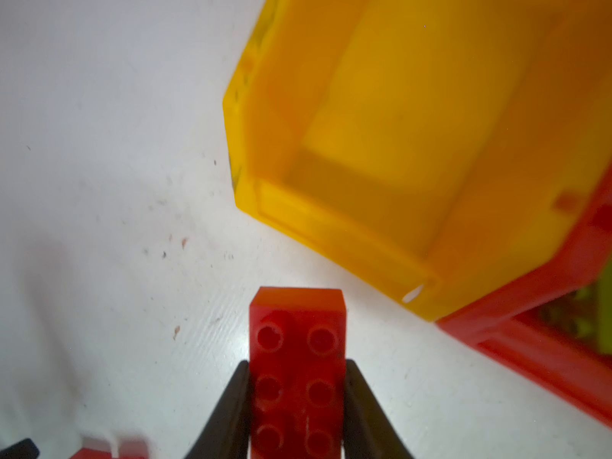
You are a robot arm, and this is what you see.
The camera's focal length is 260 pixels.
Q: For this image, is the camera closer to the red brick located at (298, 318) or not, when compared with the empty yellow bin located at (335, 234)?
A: yes
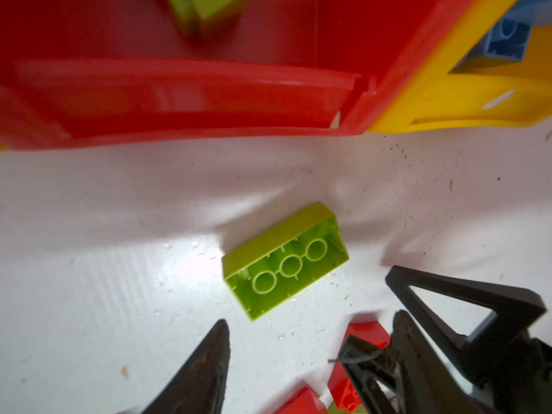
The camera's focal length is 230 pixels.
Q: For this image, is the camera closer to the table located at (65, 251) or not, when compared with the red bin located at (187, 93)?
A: no
